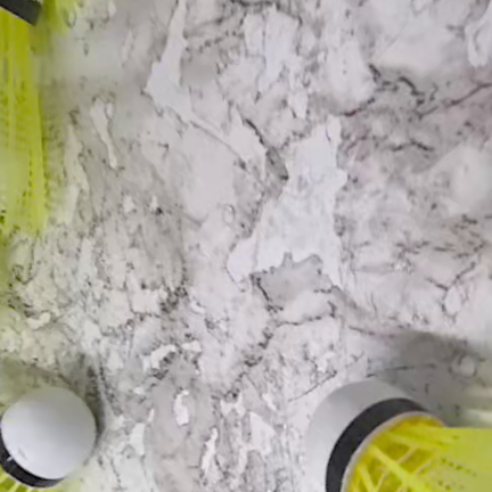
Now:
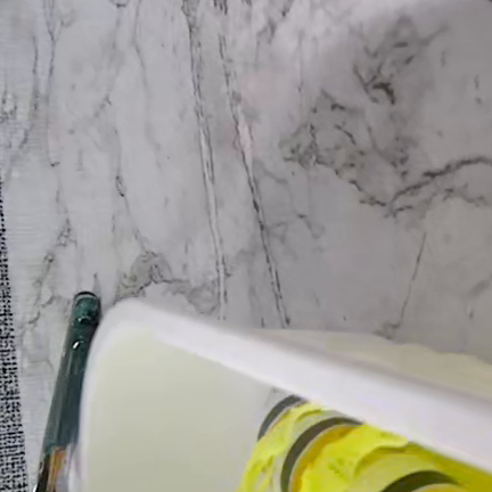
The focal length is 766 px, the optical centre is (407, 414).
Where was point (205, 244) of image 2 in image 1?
out of view
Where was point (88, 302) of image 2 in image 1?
out of view
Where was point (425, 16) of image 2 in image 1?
out of view
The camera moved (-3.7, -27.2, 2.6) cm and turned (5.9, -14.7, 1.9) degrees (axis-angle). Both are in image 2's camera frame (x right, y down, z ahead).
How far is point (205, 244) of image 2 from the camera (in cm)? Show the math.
Match in image 1: out of view, so can't triangulate
Depth ≈ 27.6 cm
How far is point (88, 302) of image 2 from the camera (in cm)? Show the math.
Match in image 1: out of view, so can't triangulate
Depth ≈ 37.7 cm
